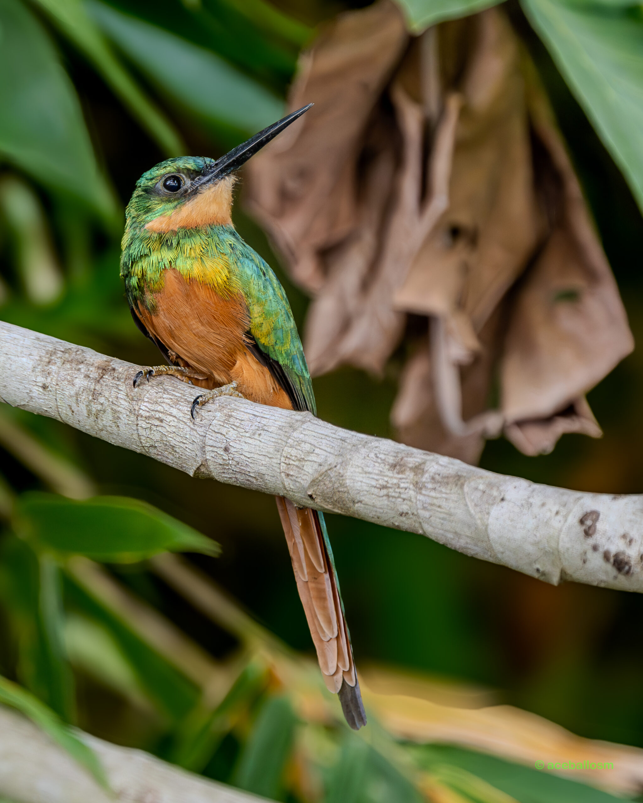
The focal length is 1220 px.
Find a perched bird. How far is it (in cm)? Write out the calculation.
Pixel: (231, 349)
Edge pixels: (164, 161), (362, 725)
Apparent size = √((362 − 164)² + (725 − 161)²) = 598 px
Actual size ≈ 20.0 cm
Distance from the camera = focal length × actual size ÷ apparent size = 1220 × 20.0 ÷ 598 = 40.8 cm
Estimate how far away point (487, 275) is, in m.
0.472
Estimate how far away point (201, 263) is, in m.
0.402
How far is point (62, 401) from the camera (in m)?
0.346
